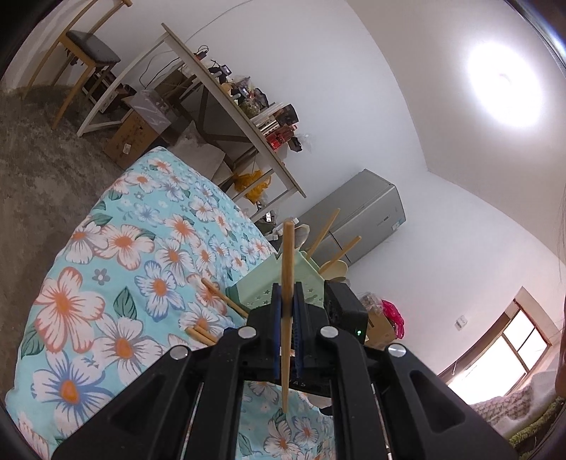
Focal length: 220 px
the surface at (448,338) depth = 1.4 metres
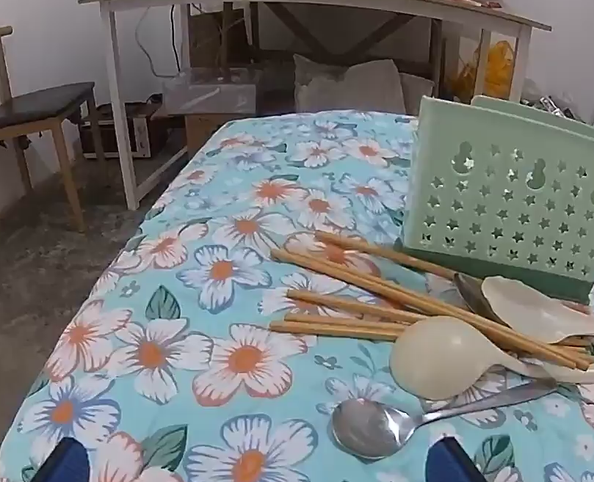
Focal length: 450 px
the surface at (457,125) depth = 0.3 metres
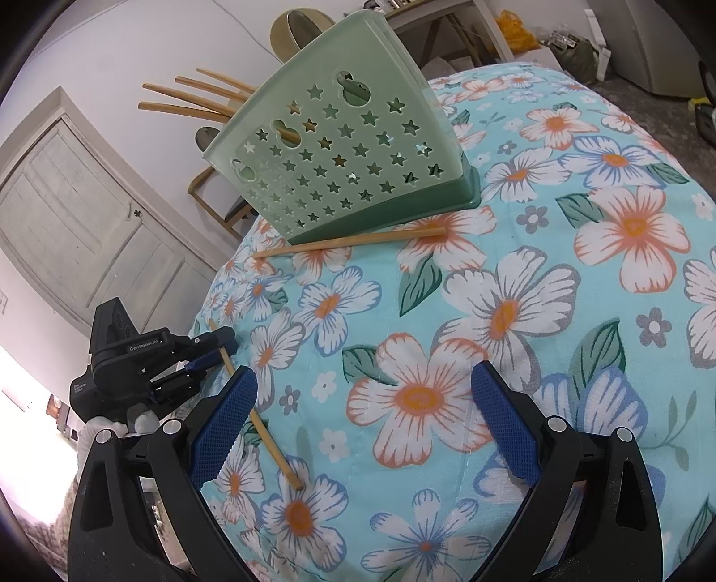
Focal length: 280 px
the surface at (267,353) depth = 0.2 metres
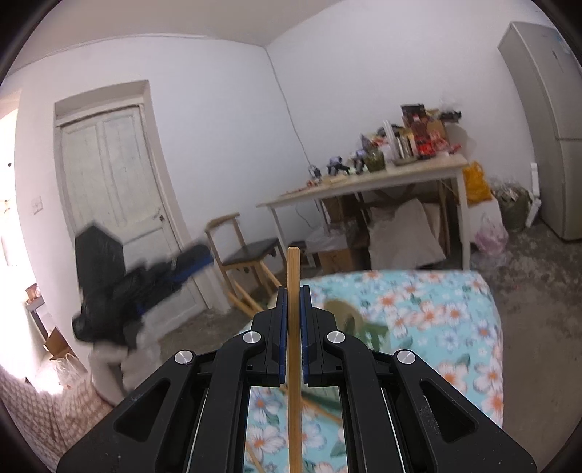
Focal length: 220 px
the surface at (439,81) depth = 1.3 metres
